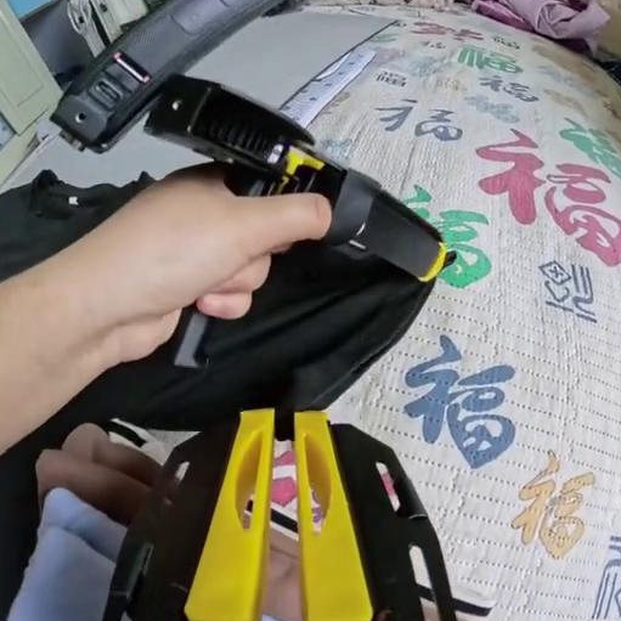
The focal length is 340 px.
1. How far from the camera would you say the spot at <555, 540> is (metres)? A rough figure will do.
~0.20 metres
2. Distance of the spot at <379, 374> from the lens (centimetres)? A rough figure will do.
~28 centimetres
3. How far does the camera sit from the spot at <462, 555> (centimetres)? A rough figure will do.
~20 centimetres
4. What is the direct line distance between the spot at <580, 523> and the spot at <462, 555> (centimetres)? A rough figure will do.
~12 centimetres
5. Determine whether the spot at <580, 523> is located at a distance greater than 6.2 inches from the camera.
Yes
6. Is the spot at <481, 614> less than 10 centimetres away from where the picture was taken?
No
